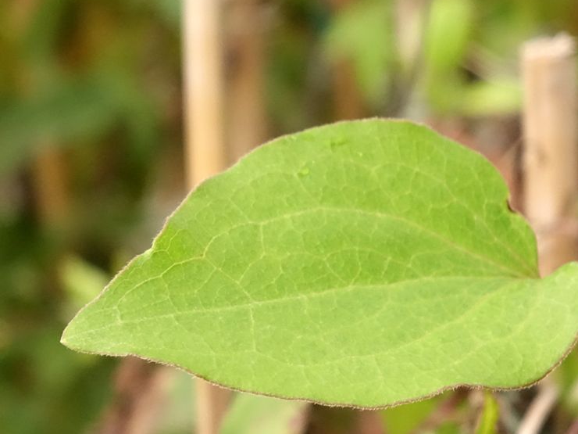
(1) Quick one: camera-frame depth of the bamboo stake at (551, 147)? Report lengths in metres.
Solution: 0.217 m
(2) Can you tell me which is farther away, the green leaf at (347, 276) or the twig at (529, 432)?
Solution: the twig
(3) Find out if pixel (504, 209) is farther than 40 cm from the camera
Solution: nope
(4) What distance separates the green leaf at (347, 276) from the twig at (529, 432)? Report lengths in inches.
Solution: 2.2 in
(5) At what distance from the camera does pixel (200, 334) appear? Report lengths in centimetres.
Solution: 15.5 cm
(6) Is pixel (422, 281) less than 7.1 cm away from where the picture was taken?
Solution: nope
